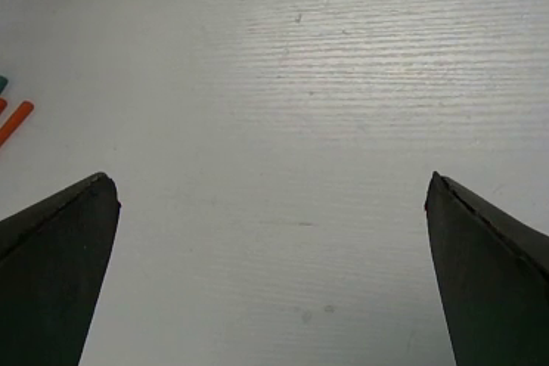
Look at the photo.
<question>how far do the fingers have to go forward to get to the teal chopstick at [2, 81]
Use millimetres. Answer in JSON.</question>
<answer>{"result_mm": 203}</answer>
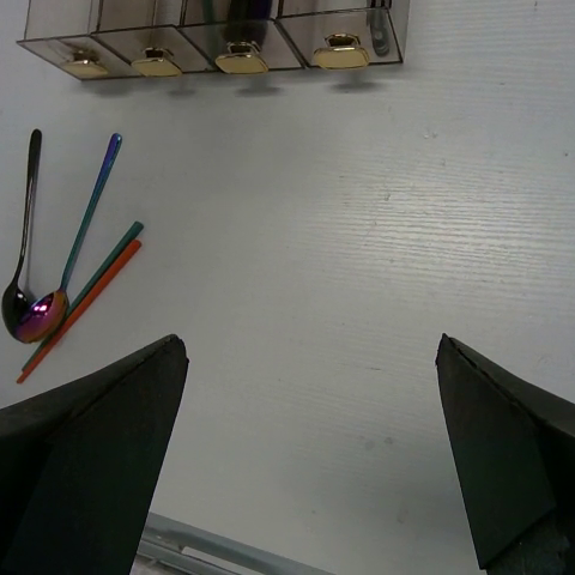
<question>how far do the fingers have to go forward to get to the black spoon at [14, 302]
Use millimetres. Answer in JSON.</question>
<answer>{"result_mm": 192}</answer>
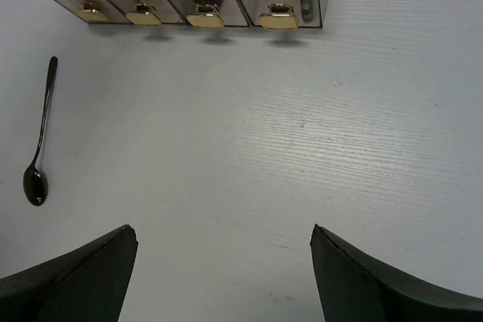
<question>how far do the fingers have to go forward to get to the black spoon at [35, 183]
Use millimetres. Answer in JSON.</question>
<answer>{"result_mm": 210}</answer>
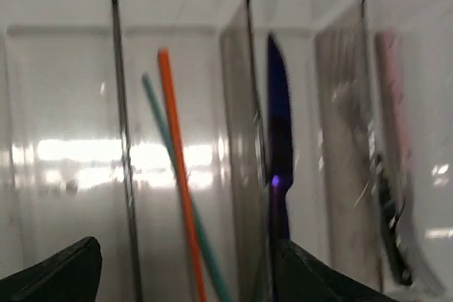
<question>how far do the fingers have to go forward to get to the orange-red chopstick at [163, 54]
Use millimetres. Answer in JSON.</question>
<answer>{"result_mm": 174}</answer>
